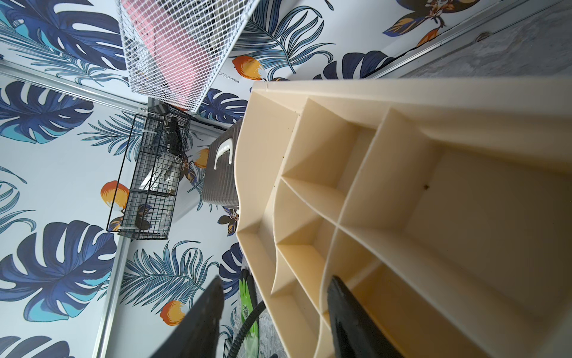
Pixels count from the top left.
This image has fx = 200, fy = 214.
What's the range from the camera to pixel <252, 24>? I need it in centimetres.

36.4 centimetres.

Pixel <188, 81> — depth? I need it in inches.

11.7 inches.

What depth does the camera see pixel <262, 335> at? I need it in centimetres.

56.6 centimetres.

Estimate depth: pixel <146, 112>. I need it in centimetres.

66.6 centimetres.

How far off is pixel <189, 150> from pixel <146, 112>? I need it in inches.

6.8 inches.

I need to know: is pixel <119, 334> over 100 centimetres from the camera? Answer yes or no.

No.

